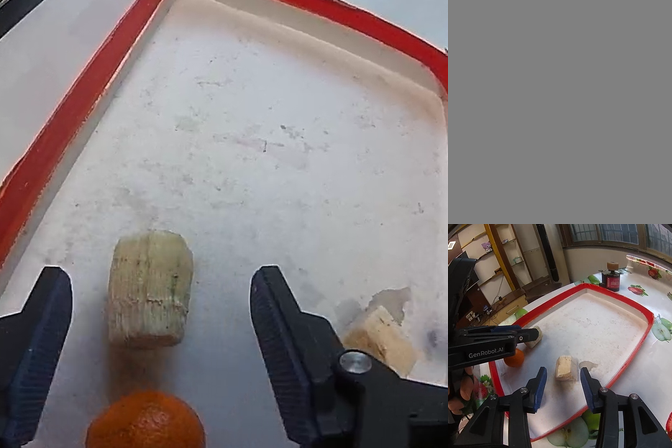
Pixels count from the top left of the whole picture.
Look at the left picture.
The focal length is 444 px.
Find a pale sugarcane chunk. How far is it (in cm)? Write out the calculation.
Pixel: (150, 292)
Edges: (107, 287), (190, 292)
Size in the image = √((190 − 107)² + (292 − 287)²) = 83 px
Physical size ≈ 2.7 cm
Distance = focal length × physical size / size in the image = 444 × 2.7 / 83 = 14.4 cm
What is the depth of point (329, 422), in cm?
6.6
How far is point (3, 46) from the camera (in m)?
0.196
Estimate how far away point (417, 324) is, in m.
0.166
